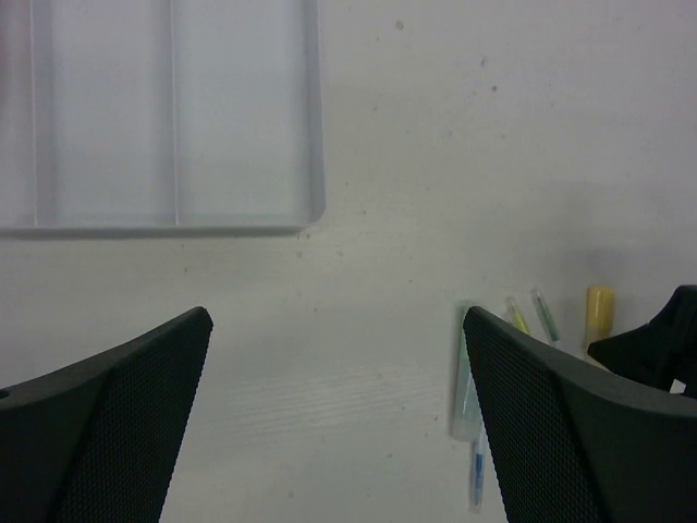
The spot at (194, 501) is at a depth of 30.4 centimeters.
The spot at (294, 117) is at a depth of 33.9 centimeters.
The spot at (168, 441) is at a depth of 11.7 centimeters.
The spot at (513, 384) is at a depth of 10.6 centimeters.
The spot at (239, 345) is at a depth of 31.9 centimeters.
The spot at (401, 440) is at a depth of 35.8 centimeters.
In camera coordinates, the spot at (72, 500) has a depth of 7.9 centimeters.
